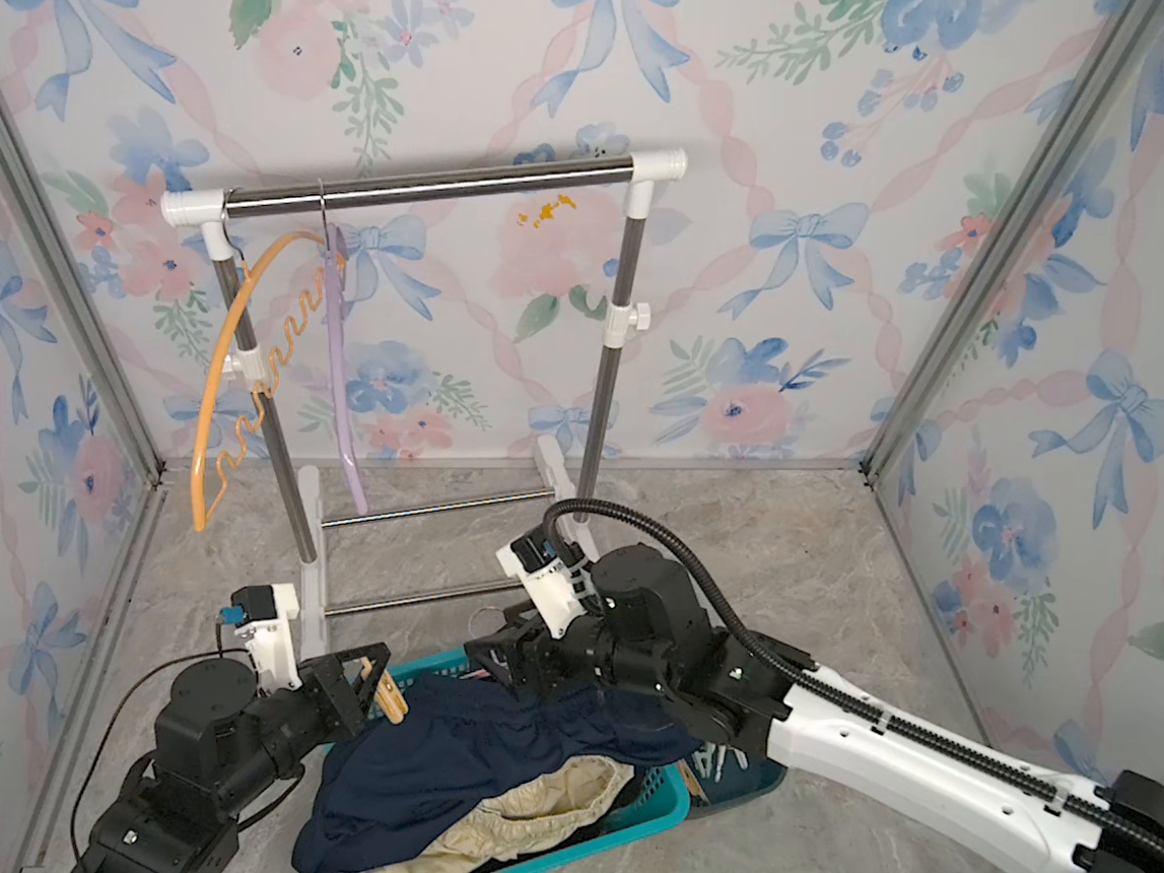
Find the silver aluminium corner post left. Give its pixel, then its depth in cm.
(73, 285), 98.9 cm
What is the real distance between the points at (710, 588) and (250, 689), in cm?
32.2
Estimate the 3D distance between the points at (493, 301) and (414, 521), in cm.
34.1
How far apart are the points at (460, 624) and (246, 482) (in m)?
0.434
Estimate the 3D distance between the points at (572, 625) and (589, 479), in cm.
40.3
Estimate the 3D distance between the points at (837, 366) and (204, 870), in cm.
107.5
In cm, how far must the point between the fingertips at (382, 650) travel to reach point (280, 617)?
11.2
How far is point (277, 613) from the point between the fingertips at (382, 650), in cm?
11.4
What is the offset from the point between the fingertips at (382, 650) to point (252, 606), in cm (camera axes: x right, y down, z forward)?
-9.7, -4.7, -8.3
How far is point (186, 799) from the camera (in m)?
0.535
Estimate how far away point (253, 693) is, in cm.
52.1
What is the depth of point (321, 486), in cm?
118.4
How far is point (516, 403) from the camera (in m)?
1.184
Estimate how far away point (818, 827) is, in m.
0.872
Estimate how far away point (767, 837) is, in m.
0.868
